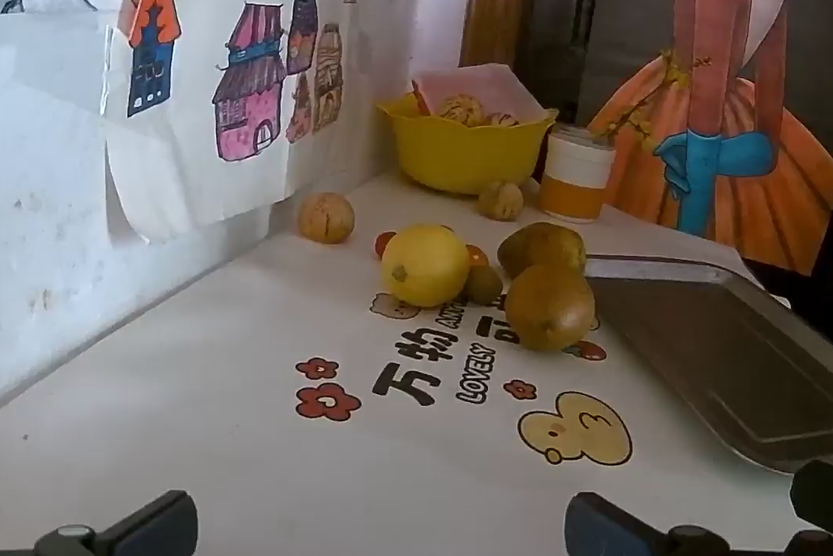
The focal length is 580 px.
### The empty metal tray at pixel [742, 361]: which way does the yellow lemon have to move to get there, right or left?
Right.

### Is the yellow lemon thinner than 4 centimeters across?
No.

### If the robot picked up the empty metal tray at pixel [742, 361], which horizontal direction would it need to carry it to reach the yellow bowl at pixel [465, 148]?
Left.

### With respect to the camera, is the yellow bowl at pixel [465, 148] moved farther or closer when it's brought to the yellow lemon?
Closer.

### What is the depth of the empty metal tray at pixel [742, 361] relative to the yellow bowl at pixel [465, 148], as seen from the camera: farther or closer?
Closer.

